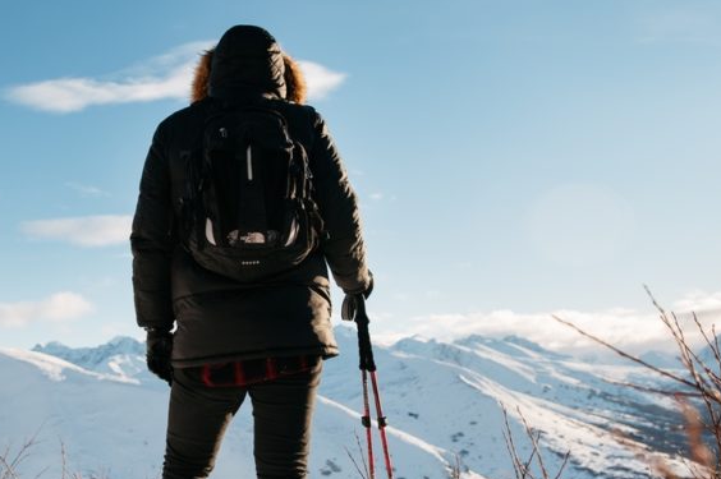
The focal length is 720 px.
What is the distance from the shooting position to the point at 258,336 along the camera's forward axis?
3075 millimetres

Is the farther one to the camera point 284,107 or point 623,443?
point 284,107

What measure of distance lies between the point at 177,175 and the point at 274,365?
0.96 m

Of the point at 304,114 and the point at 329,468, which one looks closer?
the point at 304,114

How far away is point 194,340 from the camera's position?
10.2 ft

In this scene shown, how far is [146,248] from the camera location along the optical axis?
3.24 m

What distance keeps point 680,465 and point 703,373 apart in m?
2.71

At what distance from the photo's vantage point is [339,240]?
3.41 meters

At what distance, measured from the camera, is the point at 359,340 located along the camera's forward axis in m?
3.69

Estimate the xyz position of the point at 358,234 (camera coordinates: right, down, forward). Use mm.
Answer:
(-26, -24, 3471)

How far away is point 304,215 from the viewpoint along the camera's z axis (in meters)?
3.19

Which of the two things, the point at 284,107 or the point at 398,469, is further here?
the point at 398,469

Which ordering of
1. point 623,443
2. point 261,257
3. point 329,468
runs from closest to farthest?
1. point 623,443
2. point 261,257
3. point 329,468

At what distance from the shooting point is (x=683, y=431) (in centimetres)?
219

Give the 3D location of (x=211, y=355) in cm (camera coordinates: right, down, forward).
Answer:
(-66, 51, 307)

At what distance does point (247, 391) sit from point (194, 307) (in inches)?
18.2

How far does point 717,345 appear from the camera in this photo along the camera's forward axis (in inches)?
116

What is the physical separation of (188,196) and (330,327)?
0.86 metres

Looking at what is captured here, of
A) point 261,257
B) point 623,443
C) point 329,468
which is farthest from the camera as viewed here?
point 329,468

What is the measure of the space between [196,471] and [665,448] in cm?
199

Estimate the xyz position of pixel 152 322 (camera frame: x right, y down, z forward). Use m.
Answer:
(-1.00, 0.40, 3.31)

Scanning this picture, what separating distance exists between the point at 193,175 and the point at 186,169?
0.06 m

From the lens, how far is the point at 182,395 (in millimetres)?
3245
